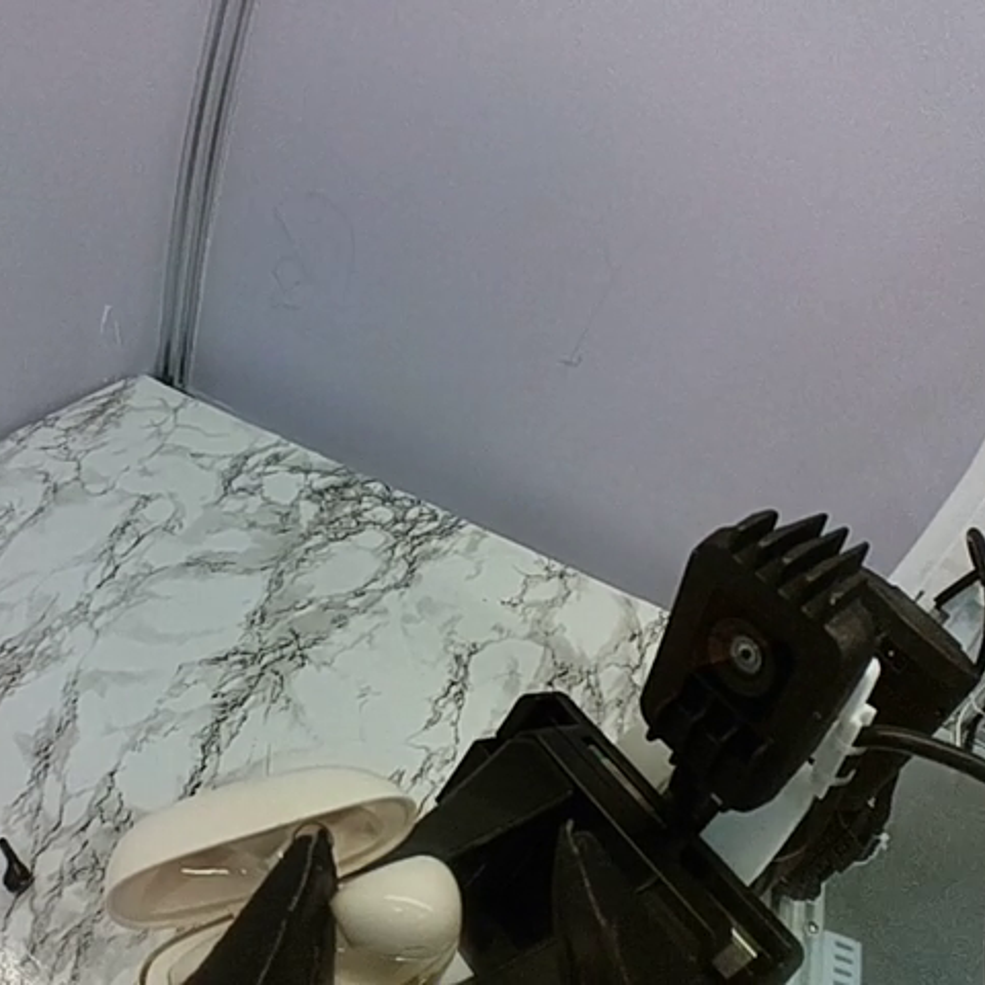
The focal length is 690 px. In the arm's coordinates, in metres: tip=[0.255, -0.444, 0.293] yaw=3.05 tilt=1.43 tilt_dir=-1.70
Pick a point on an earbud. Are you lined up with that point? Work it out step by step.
Earbud: at (397, 908)
Spot straight below the gripper: (430, 887)
Gap right in the image ≈ -0.005 m
Gap up in the image ≈ -0.004 m
Image right, in the arm's axes = (cos(yaw), sin(yaw)) = (cos(3.05), sin(3.05)) = (-0.996, 0.091)
Image up, in the arm's axes = (-sin(yaw), cos(yaw)) = (-0.091, -0.996)
Move = gap right × image right + gap up × image up = -0.005 × (-0.996, 0.091) + (-0.004) × (-0.091, -0.996) = (0.005, 0.004) m
Goal = tip + move = (0.255, -0.444) + (0.005, 0.004) = (0.260, -0.440) m
Distance to move = √(0.005² + 0.004²) = 0.006 m
Lined up (within 0.02 m)? 0.006 < 0.02, so yes
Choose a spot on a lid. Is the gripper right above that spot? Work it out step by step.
Lid: at (245, 832)
Spot straight below the gripper: (430, 887)
Gap right in the image ≈ -0.029 m
Gap up in the image ≈ 0.000 m
Image right, in the arm's axes = (cos(yaw), sin(yaw)) = (cos(3.05), sin(3.05)) = (-0.996, 0.091)
Image up, in the arm's axes = (-sin(yaw), cos(yaw)) = (-0.091, -0.996)
Move = gap right × image right + gap up × image up = -0.029 × (-0.996, 0.091) + 0.000 × (-0.091, -0.996) = (0.029, -0.003) m
Goal = tip + move = (0.255, -0.444) + (0.029, -0.003) = (0.284, -0.447) m
Distance to move = √(0.029² + (-0.003)²) = 0.029 m
Lined up (within 0.02 m)? 0.029 ≥ 0.02, so no
